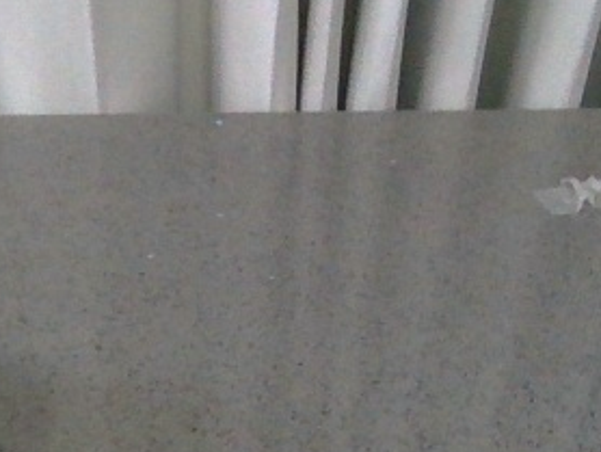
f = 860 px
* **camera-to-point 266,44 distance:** 69.4cm
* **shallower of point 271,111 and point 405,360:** point 405,360
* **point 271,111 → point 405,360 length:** 32.5cm
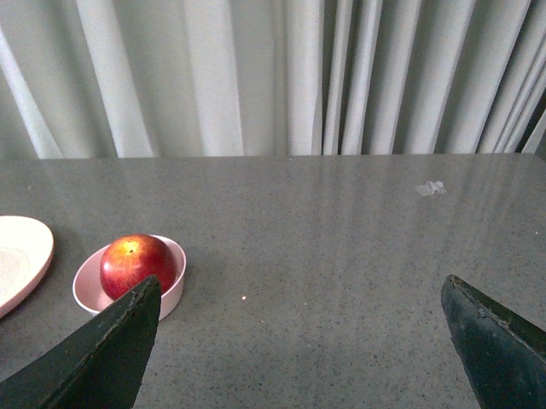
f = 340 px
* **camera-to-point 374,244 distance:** 47.3cm
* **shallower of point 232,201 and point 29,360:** point 29,360
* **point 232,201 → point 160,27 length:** 33.9cm
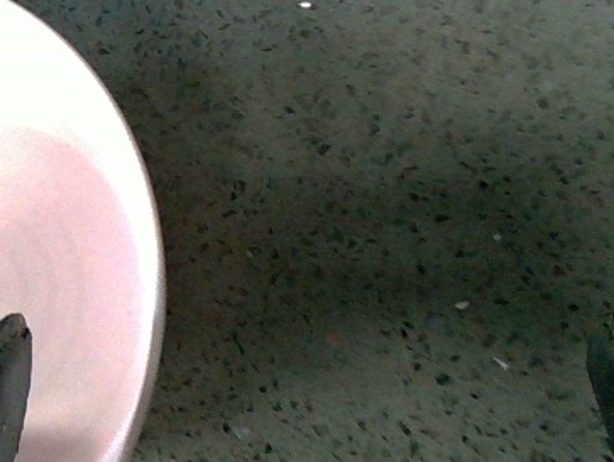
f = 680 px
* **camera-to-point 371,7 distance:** 14.7cm
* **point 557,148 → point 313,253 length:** 5.4cm
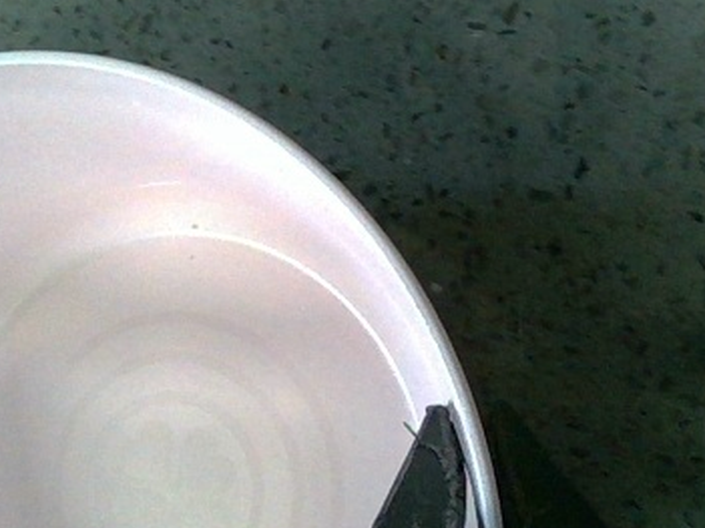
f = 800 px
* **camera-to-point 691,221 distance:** 12.2cm
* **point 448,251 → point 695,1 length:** 5.7cm
